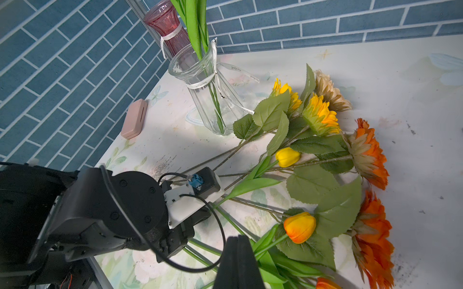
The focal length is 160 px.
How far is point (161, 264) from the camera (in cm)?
32.8
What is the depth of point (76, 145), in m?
0.593
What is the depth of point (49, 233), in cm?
12.6
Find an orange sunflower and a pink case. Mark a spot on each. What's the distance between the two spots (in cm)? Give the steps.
Orange sunflower: at (365, 151), depth: about 22.6 cm
Pink case: at (134, 121), depth: about 58.3 cm
Offset across the image: about 55.0 cm
Depth offset = 58.3 - 22.6 = 35.7 cm
Total distance = sqrt(offset across the image^2 + depth offset^2) = sqrt(55.0^2 + 35.7^2) = 65.6 cm
